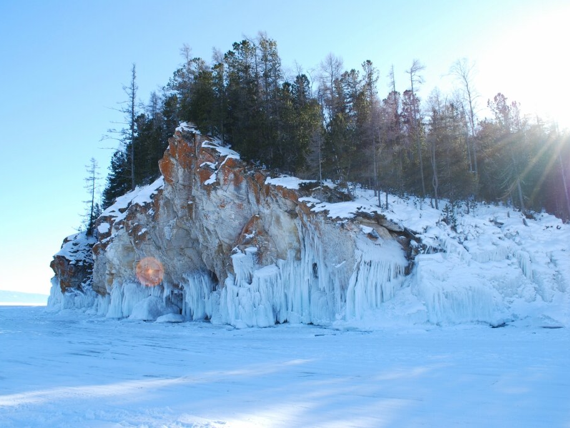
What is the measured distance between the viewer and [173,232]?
2469 centimetres

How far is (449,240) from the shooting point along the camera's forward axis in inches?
654

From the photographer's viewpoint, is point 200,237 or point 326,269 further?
point 200,237

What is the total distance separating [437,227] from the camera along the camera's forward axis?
17.3 m

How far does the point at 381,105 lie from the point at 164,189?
2000cm

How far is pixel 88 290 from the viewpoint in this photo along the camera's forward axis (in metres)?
34.0

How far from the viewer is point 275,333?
16.2 meters

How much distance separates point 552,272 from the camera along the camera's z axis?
15.4m

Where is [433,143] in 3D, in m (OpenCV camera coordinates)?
(9.04, -4.30, 24.70)

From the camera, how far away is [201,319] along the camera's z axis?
24022 mm

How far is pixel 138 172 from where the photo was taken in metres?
34.5

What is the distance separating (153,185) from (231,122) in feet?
22.6

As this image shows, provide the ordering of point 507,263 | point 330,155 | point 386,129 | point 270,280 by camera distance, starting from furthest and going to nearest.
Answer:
point 386,129 > point 330,155 > point 270,280 > point 507,263

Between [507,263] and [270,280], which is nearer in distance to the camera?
[507,263]

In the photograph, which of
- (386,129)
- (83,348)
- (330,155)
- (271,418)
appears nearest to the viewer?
(271,418)

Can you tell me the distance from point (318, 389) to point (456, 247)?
37.8ft

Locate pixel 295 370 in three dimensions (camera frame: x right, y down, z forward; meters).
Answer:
(0.23, 3.42, 8.78)

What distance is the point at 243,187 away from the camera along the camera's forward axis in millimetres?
21469

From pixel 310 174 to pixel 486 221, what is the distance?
9285mm

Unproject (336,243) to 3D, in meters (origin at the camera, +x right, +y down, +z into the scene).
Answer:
(2.27, 1.32, 17.72)

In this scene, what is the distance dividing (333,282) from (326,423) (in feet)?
42.6

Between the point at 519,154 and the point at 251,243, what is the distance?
53.2ft
